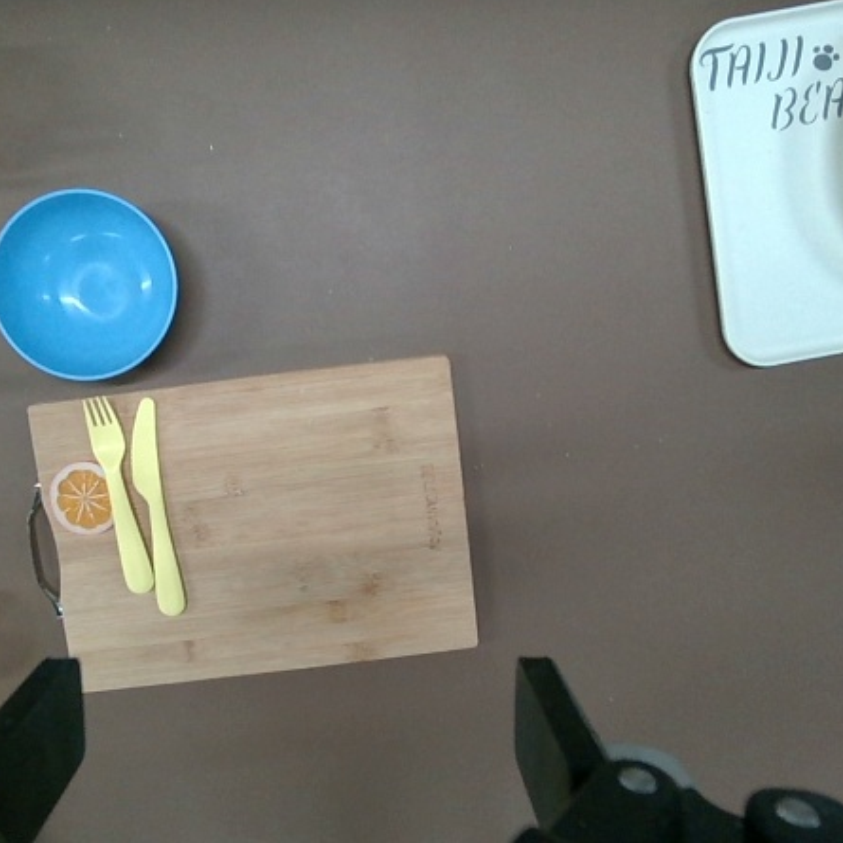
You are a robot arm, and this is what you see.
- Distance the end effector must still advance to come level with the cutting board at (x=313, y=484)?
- 16.0 in
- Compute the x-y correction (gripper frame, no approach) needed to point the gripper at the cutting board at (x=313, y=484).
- left: 0.7 in, down: 1.6 in
